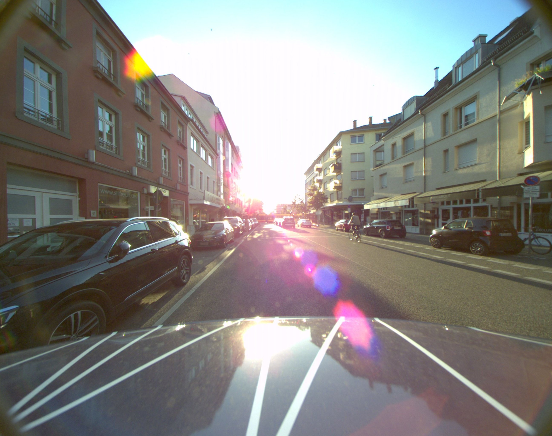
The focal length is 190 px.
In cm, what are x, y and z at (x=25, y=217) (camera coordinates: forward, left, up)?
(560, 727, 8)

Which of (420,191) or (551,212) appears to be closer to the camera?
(551,212)

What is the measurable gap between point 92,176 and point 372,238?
668 inches

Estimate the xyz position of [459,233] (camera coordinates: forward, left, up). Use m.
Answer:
(8.64, -8.14, -0.57)

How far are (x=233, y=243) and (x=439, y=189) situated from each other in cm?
1621

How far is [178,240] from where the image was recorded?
4777 mm

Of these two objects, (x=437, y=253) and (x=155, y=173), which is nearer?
(x=437, y=253)

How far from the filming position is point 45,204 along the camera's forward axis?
6.09 metres

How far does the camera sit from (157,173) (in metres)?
11.7

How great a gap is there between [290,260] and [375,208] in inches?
786

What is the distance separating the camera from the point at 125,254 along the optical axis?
349cm

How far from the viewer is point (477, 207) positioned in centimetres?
1251

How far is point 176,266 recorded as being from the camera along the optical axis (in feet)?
14.3

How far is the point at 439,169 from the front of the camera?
15.0 m

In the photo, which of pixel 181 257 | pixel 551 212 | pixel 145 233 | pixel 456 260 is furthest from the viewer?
pixel 551 212

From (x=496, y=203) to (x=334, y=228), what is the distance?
17526 mm

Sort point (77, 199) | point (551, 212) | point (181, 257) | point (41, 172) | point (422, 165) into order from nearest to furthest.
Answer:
1. point (181, 257)
2. point (41, 172)
3. point (77, 199)
4. point (551, 212)
5. point (422, 165)

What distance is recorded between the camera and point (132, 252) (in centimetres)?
349

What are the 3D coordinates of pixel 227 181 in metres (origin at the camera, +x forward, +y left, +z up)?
(32.86, 8.45, 6.58)

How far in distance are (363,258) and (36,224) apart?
1096cm

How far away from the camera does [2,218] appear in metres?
4.86

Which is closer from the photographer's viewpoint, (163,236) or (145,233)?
(145,233)

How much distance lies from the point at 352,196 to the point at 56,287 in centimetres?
3516
